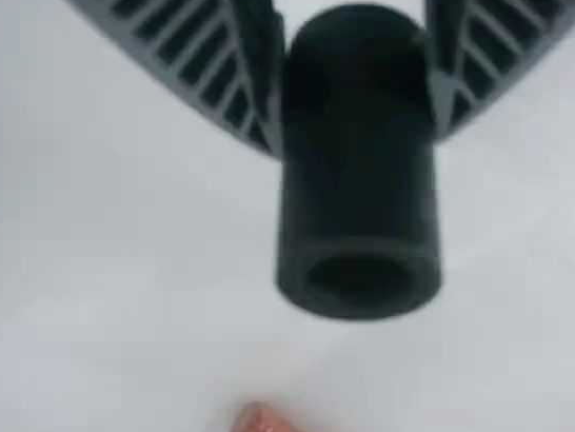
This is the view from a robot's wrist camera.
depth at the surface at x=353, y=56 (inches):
3.9
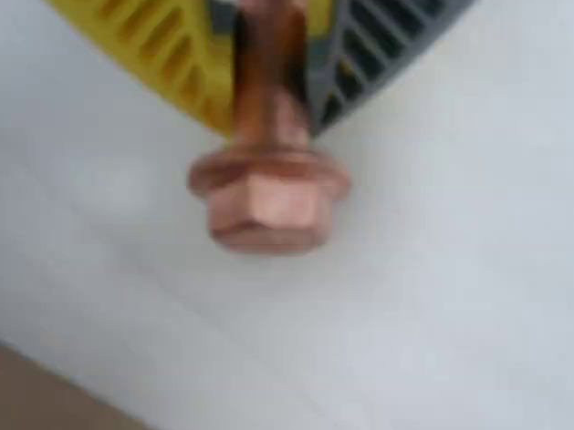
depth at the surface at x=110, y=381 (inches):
4.7
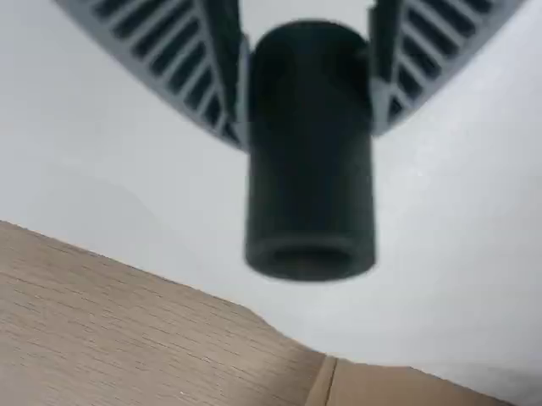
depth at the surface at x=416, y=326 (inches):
8.6
